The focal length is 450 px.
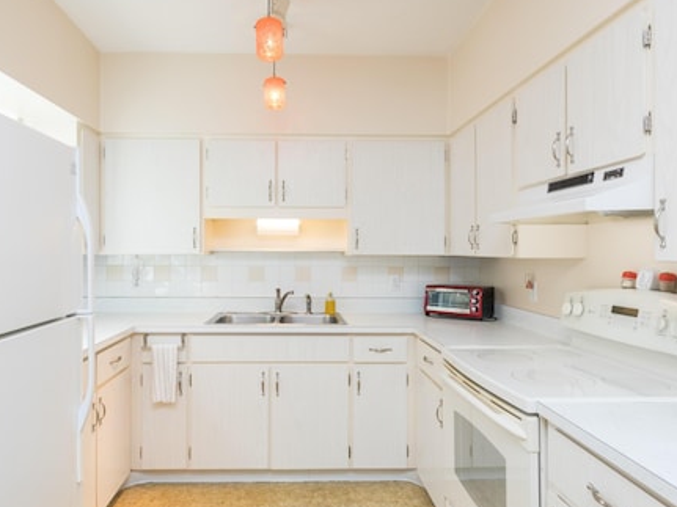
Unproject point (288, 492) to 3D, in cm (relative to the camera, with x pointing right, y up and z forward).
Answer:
(-28, -133, 245)

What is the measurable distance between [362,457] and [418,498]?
36 cm

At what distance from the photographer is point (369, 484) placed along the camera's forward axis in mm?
2581

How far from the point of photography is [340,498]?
2.42 metres

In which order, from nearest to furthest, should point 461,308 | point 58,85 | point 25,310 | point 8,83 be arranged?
point 25,310 < point 8,83 < point 58,85 < point 461,308

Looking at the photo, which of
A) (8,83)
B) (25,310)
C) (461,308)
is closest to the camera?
(25,310)

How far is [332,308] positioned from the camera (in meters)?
3.05

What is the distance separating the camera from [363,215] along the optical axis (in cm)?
290

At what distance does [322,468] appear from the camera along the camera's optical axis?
255cm

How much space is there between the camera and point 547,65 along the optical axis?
187cm

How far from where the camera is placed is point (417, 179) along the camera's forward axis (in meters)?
2.95

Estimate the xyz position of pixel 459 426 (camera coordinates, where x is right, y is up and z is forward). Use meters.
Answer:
(0.50, -0.72, 1.89)

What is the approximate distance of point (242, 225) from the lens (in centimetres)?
307

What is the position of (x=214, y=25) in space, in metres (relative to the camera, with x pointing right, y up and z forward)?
(-0.70, 1.27, 2.48)

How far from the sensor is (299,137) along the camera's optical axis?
9.40ft

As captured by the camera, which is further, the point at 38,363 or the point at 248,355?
the point at 248,355

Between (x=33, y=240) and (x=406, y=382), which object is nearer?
(x=33, y=240)

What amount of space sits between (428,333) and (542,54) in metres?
1.38

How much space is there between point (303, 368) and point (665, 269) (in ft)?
5.65

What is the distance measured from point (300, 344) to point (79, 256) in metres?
1.45

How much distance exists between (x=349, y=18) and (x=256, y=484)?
2641 millimetres

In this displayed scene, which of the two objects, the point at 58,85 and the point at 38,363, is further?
the point at 58,85

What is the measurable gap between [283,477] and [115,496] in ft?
3.00
